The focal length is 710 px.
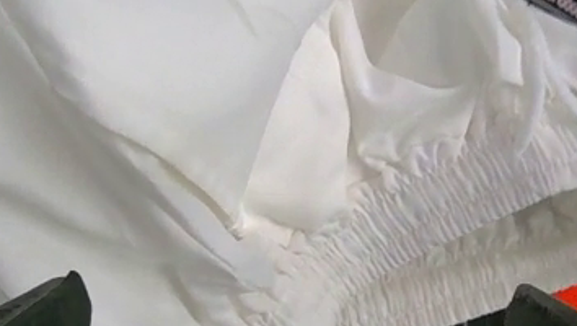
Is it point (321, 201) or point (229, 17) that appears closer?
point (229, 17)

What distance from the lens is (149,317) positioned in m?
0.26

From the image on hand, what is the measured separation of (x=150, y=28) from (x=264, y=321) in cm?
11.9

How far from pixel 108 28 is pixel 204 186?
59mm

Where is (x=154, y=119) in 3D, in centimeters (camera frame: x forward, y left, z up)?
(22.3, 4.2, 1.3)

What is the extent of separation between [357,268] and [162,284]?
84 mm

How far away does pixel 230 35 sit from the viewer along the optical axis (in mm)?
247

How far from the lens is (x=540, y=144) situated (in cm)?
26.8

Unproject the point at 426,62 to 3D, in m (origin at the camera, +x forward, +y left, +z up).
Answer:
(0.286, -0.056, 0.040)

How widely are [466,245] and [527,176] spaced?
0.05 meters

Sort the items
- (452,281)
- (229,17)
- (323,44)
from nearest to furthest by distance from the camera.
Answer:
(229,17) < (323,44) < (452,281)

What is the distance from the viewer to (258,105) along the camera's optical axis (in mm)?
254

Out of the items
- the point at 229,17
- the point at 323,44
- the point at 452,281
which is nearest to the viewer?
the point at 229,17

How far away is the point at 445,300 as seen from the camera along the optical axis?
31.9 centimetres

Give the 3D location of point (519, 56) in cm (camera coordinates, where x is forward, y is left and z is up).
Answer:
(27.1, -8.9, 4.1)

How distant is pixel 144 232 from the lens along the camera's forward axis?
0.805ft

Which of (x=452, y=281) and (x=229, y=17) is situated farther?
(x=452, y=281)

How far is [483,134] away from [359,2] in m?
0.07

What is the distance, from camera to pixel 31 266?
24.1 cm

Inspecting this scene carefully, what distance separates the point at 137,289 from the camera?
0.26 metres

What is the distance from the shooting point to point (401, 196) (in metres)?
0.29

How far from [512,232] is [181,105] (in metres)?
0.17
